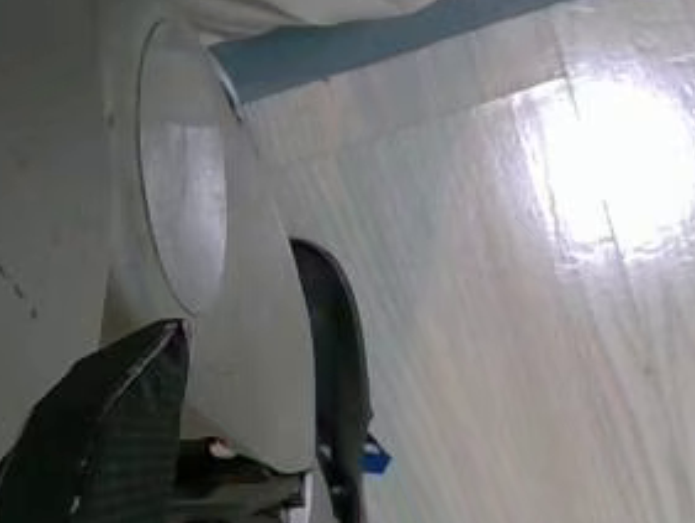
The spot at x=25, y=455 has a depth from the camera of 84 mm.
Relative to the camera, the spot at x=454, y=193 sits at a depth of 511 mm.
From the look of it, the spot at x=516, y=521 is 531 mm from the camera.
The spot at x=417, y=457 lies at roughly 526 mm from the camera.
A straight line from the spot at x=516, y=521 to the spot at x=587, y=247 would be 151 mm long.
The spot at x=432, y=90 sits 508 mm from the camera.
Measured in 3D, the distance from the spot at x=25, y=455 to the spot at x=454, y=193 is 438 mm.
